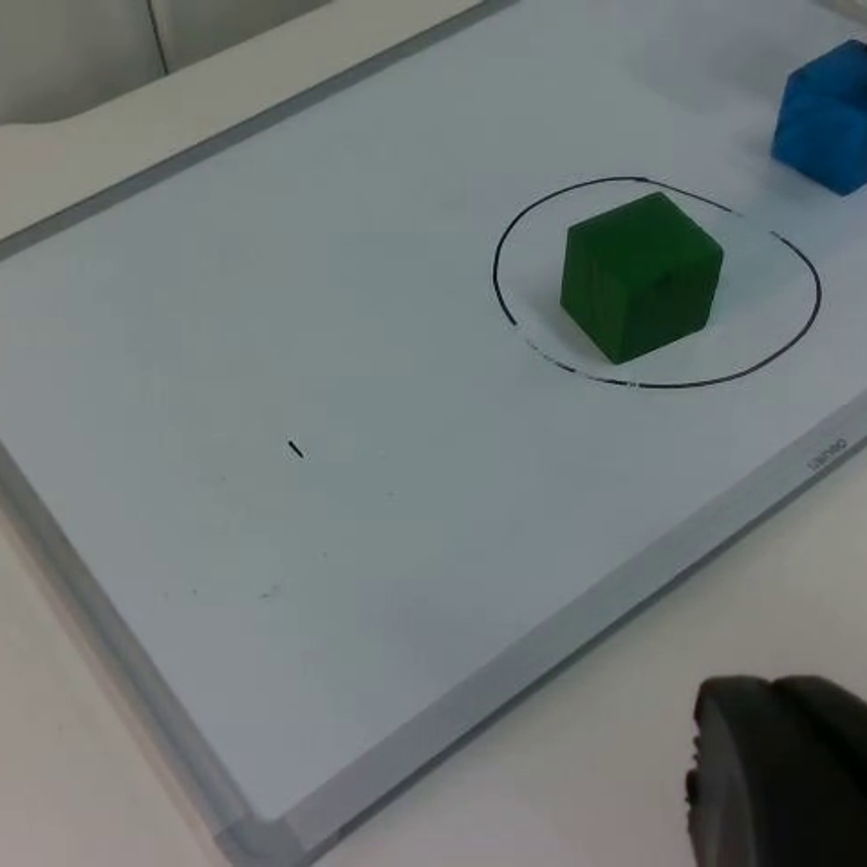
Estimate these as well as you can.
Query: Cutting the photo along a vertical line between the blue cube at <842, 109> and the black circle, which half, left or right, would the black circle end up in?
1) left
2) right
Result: 1
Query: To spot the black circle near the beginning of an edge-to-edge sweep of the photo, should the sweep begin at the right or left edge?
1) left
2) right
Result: 2
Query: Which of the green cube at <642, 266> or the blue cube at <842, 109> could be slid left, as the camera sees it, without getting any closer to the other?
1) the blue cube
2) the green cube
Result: 2
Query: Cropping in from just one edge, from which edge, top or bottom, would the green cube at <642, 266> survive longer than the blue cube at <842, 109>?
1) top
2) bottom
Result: 1
